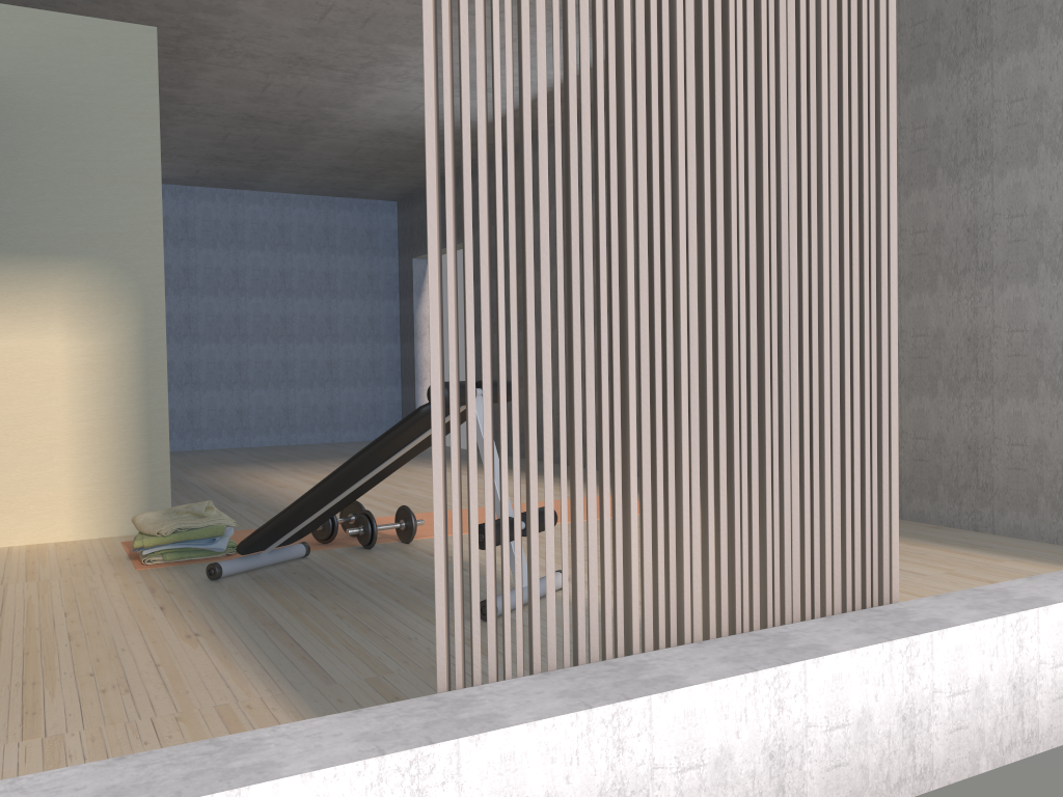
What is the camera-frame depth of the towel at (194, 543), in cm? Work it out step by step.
Opposite edges: (142, 555), (234, 531)
Actual size parallel to the image plane ≈ 41.3 cm
Size in the image = √((234 − 142)² + (555 − 531)²) = 95 px
Focal length ≈ 920 px
Distance = focal length × actual size ÷ size in the image = 920 × 41.3 ÷ 95 = 400.0 cm
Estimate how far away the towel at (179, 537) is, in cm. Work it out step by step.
Opposite edges: (133, 541), (224, 532)
Actual size parallel to the image plane ≈ 39.7 cm
Size in the image = √((224 − 133)² + (541 − 532)²) = 91 px
Distance = focal length × actual size ÷ size in the image = 920 × 39.7 ÷ 91 = 401.4 cm
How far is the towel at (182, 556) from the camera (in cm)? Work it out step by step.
Opposite edges: (141, 559), (235, 550)
Actual size parallel to the image plane ≈ 41.4 cm
Size in the image = √((235 − 141)² + (559 − 550)²) = 94 px
Distance = focal length × actual size ÷ size in the image = 920 × 41.4 ÷ 94 = 405.2 cm
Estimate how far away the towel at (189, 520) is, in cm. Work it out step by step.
Opposite edges: (133, 525), (223, 513)
Actual size parallel to the image plane ≈ 39.7 cm
Size in the image = √((223 − 133)² + (525 − 513)²) = 91 px
Distance = focal length × actual size ÷ size in the image = 920 × 39.7 ÷ 91 = 401.4 cm
